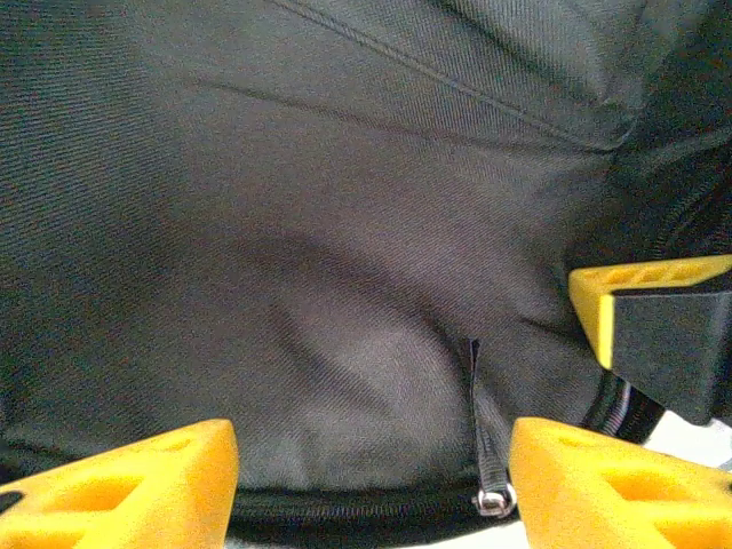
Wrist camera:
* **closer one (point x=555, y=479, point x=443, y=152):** Point x=555, y=479.
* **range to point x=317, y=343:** 165 millimetres.
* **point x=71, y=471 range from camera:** 71 millimetres.
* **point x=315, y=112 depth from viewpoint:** 172 millimetres.
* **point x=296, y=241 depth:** 169 millimetres.
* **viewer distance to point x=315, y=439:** 158 millimetres.
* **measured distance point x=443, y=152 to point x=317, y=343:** 94 millimetres.
